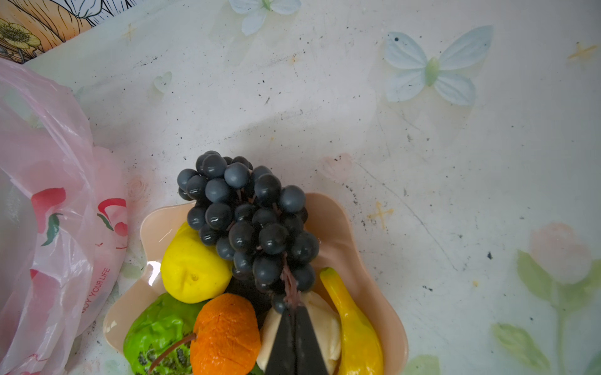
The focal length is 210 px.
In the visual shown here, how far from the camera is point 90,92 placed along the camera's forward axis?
1.184 feet

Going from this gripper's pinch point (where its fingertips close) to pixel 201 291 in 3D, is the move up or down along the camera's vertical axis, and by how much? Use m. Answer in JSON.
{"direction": "down", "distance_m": 0.021}

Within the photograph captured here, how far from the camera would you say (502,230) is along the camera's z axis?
18.8cm

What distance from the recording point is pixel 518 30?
0.21 meters

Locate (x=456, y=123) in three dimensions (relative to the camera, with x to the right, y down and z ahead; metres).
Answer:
(0.164, -0.068, 0.213)

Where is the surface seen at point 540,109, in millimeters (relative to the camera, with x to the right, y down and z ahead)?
(231, -76, 197)

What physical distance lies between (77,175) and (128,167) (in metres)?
0.10

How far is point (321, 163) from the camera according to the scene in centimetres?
23.9

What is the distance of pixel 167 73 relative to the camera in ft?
1.06

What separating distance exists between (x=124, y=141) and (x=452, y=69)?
0.44 m

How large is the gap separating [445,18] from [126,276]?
48.4 cm

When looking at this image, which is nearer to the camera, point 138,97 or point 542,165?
point 542,165

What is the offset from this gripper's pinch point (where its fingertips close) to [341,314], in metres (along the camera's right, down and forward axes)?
(0.031, 0.023, 0.046)

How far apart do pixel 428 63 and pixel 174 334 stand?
34.0 centimetres

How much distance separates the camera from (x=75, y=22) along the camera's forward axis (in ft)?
1.25

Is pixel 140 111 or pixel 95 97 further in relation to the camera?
pixel 95 97

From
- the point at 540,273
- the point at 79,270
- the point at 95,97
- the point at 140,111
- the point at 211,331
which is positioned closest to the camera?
the point at 211,331

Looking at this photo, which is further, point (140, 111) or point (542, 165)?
point (140, 111)

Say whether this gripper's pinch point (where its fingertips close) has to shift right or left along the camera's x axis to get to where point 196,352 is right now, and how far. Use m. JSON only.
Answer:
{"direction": "left", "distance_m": 0.064}

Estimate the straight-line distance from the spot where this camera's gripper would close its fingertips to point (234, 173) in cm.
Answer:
10.1

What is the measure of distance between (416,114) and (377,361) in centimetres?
21.4

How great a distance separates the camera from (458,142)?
0.687 ft

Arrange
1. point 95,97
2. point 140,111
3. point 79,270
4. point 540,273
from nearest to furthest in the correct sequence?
1. point 540,273
2. point 79,270
3. point 140,111
4. point 95,97

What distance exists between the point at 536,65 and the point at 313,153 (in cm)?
22.9

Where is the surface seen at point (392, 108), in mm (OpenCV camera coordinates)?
(107, -89, 231)

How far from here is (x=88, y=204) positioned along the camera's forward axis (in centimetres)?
21.0

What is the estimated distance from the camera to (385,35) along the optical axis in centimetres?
24.8
